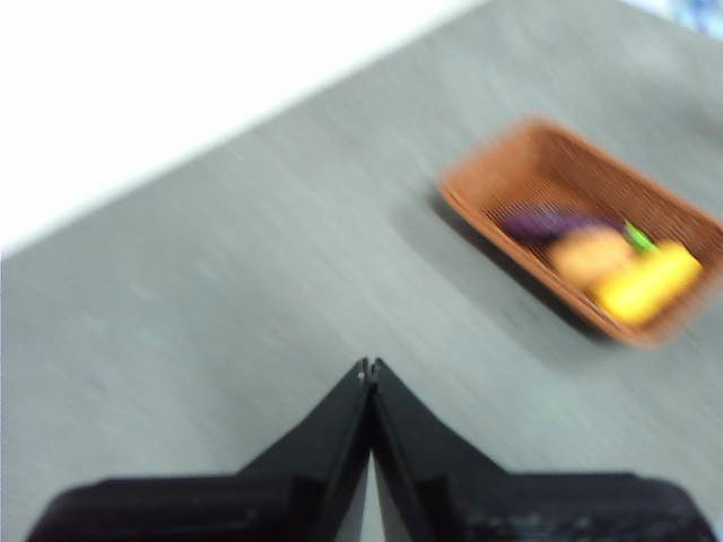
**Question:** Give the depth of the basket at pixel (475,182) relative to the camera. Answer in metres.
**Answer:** 0.650

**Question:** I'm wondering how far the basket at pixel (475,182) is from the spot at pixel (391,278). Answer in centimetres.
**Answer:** 16.2

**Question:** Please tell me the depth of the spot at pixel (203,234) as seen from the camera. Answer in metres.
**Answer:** 0.710

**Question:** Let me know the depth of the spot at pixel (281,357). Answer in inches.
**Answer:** 23.0

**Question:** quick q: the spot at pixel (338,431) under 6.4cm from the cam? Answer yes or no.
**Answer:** No

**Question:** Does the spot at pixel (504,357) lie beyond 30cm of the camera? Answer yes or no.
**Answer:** Yes

